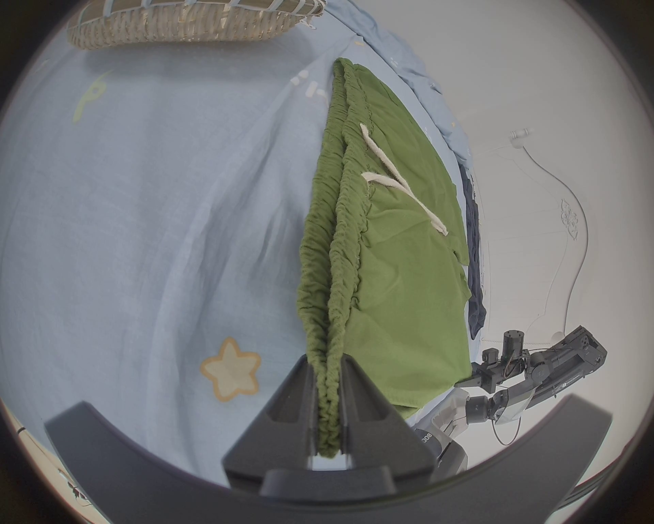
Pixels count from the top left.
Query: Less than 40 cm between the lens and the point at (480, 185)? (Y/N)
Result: N
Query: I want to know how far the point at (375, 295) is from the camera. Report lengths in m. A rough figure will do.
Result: 0.12 m
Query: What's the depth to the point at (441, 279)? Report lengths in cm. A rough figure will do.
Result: 18 cm
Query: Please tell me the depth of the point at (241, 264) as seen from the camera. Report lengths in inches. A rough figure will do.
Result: 4 in
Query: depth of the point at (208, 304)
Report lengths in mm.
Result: 82 mm
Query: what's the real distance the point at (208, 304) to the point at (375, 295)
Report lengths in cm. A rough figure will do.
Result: 10 cm
